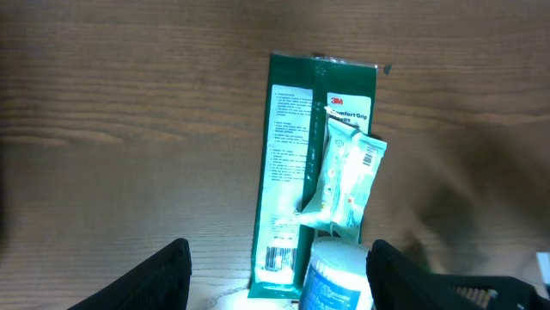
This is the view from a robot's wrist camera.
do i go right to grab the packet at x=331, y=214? yes
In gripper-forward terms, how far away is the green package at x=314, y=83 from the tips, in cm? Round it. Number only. 28
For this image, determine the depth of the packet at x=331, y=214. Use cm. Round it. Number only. 32
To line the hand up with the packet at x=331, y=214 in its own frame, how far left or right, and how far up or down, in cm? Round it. 6 right, 13 down
